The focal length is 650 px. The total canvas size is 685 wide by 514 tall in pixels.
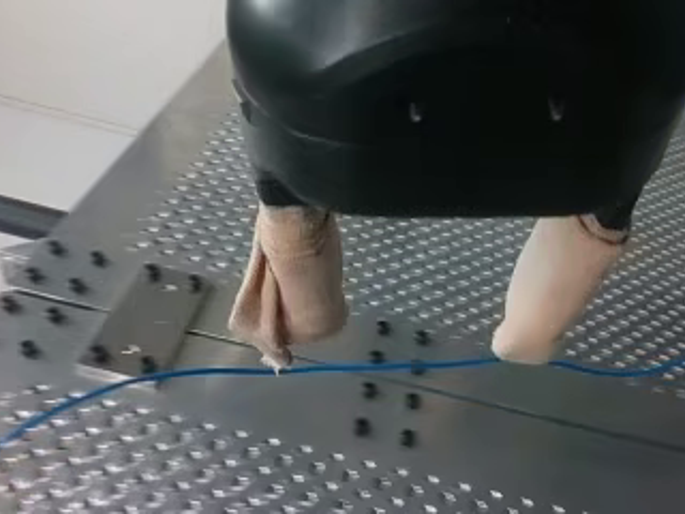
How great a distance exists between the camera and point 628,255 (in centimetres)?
60.5

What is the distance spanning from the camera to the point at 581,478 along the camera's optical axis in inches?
16.01

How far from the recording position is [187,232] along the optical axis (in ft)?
1.724

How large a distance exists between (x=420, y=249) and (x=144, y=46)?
129.0 centimetres

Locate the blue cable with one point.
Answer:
(84, 397)

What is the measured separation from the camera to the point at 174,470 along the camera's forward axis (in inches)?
14.61

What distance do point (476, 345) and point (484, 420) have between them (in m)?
0.068

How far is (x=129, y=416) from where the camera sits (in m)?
0.393

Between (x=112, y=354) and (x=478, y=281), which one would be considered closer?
(x=112, y=354)

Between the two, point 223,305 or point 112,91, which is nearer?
point 223,305

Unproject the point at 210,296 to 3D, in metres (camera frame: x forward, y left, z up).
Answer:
(0.477, 0.094, -0.029)

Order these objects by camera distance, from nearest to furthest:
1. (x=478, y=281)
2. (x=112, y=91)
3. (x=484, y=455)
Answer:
(x=484, y=455) < (x=478, y=281) < (x=112, y=91)

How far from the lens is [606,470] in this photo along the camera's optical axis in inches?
16.31

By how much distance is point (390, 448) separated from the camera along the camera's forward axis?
1.319 ft

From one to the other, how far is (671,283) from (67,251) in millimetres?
511

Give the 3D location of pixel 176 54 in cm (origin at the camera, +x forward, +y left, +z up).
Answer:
(161.7, 39.5, 48.4)

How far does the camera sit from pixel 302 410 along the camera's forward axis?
1.361 feet

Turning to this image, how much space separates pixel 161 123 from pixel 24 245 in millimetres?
188
